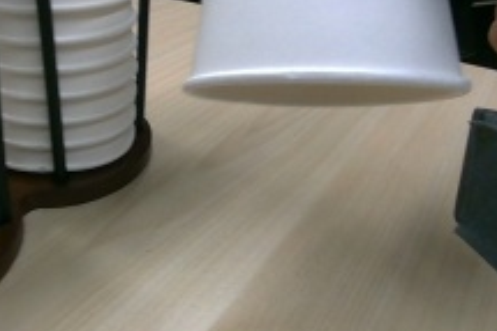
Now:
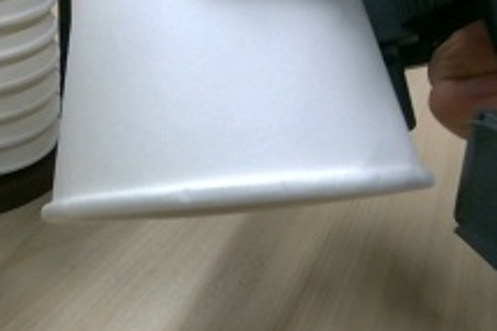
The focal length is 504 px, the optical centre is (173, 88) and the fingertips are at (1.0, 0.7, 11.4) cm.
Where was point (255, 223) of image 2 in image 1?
[320, 206]
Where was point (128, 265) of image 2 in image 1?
[198, 250]
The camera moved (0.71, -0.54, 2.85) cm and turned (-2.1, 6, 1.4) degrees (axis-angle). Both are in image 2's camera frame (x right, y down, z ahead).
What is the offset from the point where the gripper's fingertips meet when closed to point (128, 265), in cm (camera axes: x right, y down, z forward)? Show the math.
Match in image 1: (198, 250)
Lens distortion: small
With the camera's turn undone = (198, 250) rotated by (2.1, -6, -1.4) degrees = (149, 230)
Parallax in y = 230 - 265 = -35 px
Pixels from centre = 230 - 88 = 142 px
Depth = (focal length × move down - pixels from centre × move ahead) / parallax = (504 × (-0.54) - 142 × 2.85) / (-35) = (-272.16 - 404.7) / (-35) = -676.86 / (-35) = 19.3 cm
Right of the camera = (x - centre x) × depth / focal length = (128 - 173) × 19.3 / 504 = -1.7 cm
Down from the camera = (y - centre y) × depth / focal length = (265 - 88) × 19.3 / 504 = 6.8 cm
From the fingertips = (right, down, depth) - fingertips = (-1.7, 6.8, 19.3) - (1.0, 0.7, 11.4) = (-2.7, 6.1, 7.9) cm
Between the fingers? no
